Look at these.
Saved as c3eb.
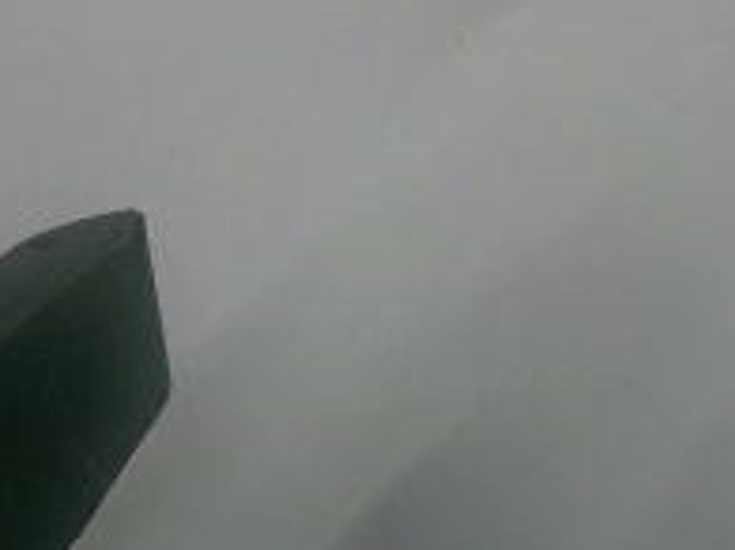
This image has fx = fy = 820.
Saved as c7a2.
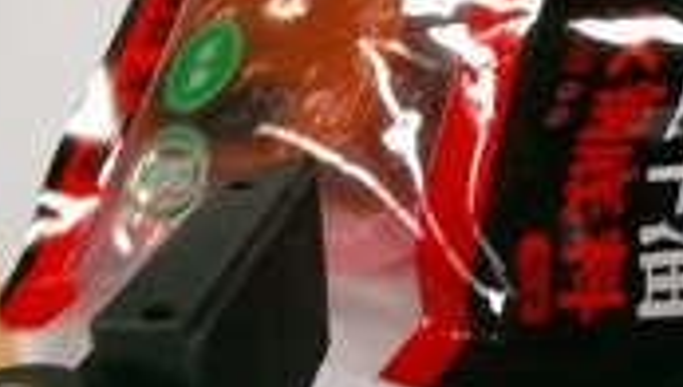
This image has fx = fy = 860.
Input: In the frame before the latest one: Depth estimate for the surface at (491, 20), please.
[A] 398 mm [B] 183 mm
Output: [B]
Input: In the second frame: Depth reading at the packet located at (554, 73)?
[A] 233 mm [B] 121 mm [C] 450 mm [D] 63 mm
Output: [B]
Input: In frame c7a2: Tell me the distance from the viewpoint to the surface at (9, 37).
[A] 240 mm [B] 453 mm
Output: [A]
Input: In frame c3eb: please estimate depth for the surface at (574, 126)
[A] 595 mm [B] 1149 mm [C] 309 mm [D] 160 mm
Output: [D]
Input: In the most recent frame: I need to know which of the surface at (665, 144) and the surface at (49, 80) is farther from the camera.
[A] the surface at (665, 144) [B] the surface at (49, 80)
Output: [B]
